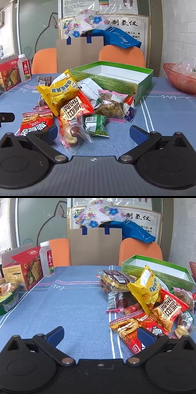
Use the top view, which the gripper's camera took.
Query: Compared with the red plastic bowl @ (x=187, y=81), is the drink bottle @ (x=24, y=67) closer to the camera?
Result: no
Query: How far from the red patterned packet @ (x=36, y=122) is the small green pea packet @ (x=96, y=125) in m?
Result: 0.130
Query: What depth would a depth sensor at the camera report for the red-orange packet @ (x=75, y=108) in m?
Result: 0.240
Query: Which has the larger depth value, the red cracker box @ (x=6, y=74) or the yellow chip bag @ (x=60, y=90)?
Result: red cracker box
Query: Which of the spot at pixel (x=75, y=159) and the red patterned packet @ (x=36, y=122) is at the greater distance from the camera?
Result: red patterned packet @ (x=36, y=122)
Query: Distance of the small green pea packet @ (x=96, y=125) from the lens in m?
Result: 0.204
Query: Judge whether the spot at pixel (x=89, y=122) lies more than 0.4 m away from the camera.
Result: no
